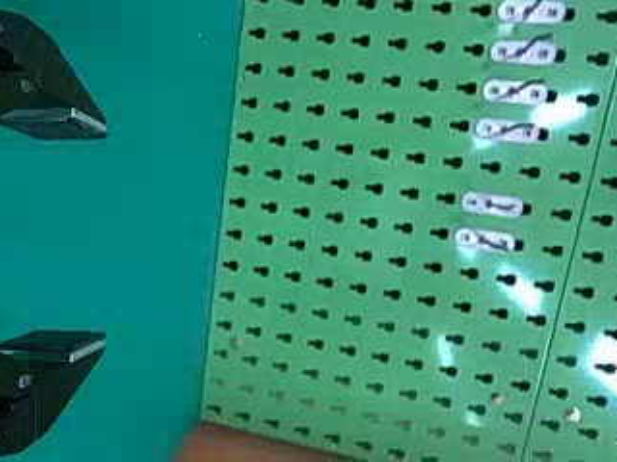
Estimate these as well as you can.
Operator: Determine the distance from the spot at <367, 149> to the spot at <506, 143>. In centimetres, please.
Robot: 19.1 cm
Operator: Find the depth of the spot at <203, 349>. In centimetres, please.
Robot: 68.8 cm
Operator: distance the spot at <444, 27> and the spot at <392, 278>
In centimetres, please.
Robot: 36.5 cm
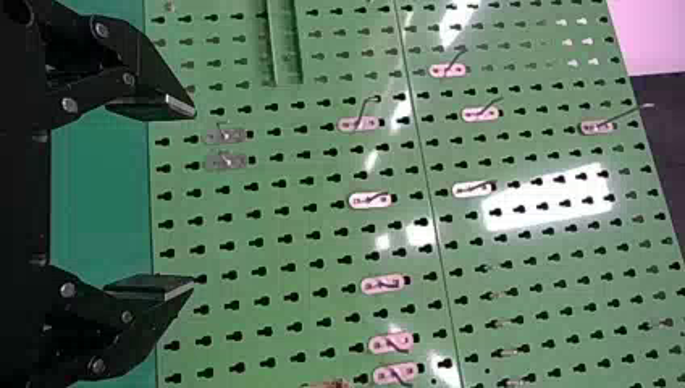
Operator: Determine the distance from the spot at <504, 345> to the spot at <173, 191>. In centimetres, please.
Robot: 67.6 cm
Operator: Find the depth of the spot at <524, 283>. In centimetres, please.
Robot: 67.2 cm
Operator: distance the spot at <580, 89> and the spot at <545, 71>
In centimetres, please.
Robot: 8.8 cm
